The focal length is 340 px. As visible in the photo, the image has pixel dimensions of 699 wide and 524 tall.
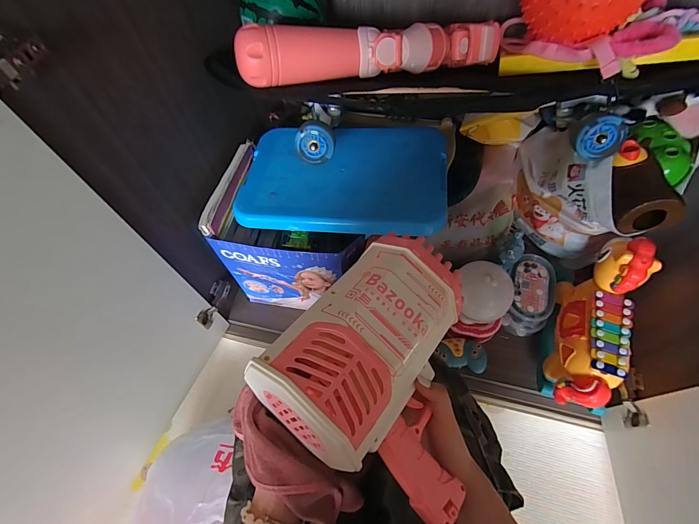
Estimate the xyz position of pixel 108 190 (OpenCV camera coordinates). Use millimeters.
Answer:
(-306, -90, 437)

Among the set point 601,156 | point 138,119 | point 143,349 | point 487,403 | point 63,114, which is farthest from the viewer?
point 487,403

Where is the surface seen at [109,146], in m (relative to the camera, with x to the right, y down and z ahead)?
(-0.296, -0.142, 0.424)

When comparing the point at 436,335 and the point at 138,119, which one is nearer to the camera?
the point at 436,335

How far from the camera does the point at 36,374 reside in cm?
46.6

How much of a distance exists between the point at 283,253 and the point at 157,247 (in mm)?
197

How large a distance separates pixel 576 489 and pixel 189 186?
2.966 feet

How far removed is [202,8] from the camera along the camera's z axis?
1.785 feet

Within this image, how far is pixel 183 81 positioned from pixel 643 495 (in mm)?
969

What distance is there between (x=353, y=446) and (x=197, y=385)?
614 millimetres

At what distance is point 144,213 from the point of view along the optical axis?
50.5 cm

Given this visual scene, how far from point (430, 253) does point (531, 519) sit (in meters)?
0.62

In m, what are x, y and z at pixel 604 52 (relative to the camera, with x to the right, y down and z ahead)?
(0.343, -0.283, 0.464)

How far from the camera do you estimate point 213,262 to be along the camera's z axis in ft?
2.36

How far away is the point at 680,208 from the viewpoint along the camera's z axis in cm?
49.7

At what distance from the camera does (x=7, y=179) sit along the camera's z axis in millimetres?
338

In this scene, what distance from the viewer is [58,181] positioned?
0.38 m

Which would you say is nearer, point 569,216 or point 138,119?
point 138,119

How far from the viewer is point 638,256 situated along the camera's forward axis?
1.807 ft

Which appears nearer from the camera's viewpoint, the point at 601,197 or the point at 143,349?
the point at 601,197

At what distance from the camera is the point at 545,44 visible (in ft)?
1.68

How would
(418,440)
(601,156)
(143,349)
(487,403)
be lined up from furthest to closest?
(487,403) → (143,349) → (601,156) → (418,440)

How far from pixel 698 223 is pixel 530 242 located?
284 millimetres
